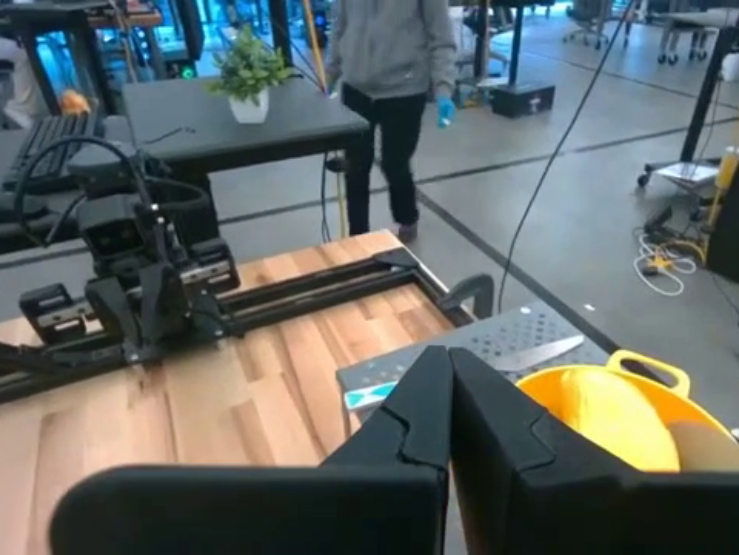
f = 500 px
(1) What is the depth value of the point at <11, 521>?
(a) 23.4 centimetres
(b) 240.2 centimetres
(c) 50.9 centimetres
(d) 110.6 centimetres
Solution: c
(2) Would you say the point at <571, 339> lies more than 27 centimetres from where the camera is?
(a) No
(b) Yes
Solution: b
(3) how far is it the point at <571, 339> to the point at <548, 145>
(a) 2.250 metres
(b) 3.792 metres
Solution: b
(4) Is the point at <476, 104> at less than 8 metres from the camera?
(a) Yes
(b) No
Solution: a
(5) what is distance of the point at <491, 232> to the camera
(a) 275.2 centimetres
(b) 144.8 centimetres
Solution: a
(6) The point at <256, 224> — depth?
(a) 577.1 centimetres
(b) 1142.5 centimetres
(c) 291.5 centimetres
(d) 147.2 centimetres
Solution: c
